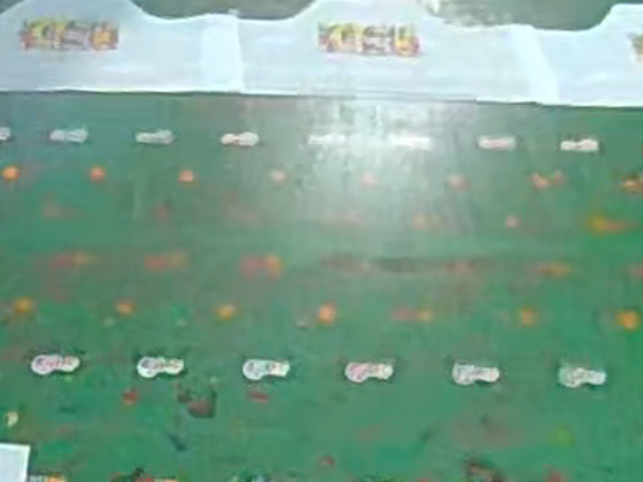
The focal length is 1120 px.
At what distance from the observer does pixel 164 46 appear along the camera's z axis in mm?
1075

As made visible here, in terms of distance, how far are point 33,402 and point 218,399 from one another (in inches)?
5.15

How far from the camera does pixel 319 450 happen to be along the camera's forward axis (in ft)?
2.579

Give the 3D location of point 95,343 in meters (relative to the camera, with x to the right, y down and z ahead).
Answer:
(-0.167, 0.076, 0.822)

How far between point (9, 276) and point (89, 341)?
0.093 metres

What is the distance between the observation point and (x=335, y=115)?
40.77 inches

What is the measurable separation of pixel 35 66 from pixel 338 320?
407 mm

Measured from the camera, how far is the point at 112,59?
3.468 ft

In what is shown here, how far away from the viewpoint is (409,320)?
2.886ft

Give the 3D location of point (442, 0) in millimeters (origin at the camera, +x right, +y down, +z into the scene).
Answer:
(121, -247, 1168)

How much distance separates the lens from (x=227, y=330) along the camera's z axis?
2.788 ft

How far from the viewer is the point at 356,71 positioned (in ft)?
3.544

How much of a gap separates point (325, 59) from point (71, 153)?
27.1 cm

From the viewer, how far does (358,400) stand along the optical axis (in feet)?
2.689

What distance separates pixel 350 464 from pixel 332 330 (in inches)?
4.69

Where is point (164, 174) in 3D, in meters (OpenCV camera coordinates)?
(-0.136, -0.057, 0.959)

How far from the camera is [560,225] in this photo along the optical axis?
97.0 cm
